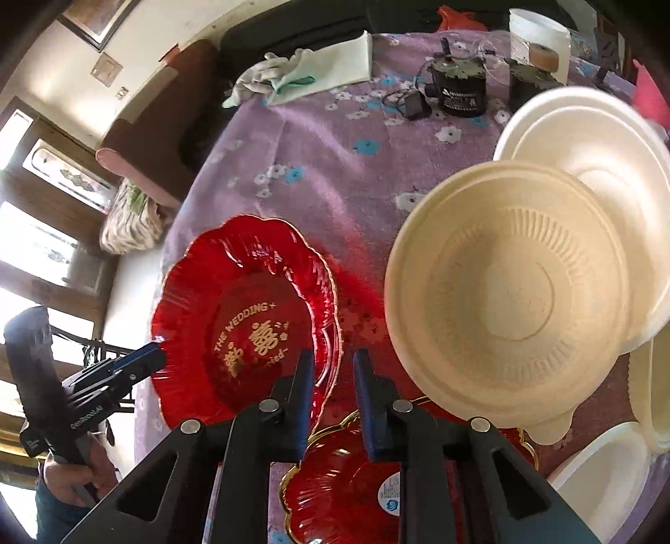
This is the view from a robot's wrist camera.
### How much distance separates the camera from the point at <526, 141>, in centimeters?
about 10.8cm

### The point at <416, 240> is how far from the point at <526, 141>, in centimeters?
about 10.7cm

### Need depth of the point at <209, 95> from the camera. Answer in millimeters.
about 1009mm

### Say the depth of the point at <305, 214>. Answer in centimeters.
about 22.9cm

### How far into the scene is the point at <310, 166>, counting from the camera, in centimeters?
about 25.2cm

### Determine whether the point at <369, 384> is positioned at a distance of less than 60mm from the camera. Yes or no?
no

